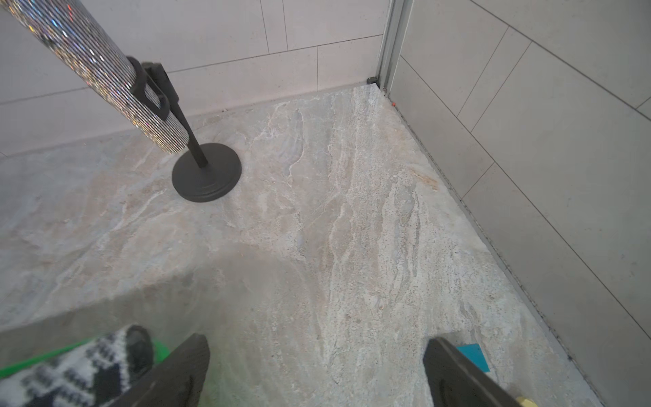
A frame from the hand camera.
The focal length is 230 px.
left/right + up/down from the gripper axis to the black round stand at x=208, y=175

18.7 cm left / 3.6 cm down.

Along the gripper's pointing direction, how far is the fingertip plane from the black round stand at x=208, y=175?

About 29.7 cm.

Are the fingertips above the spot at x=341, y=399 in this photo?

Yes.

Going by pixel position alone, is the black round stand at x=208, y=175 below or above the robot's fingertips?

Above.

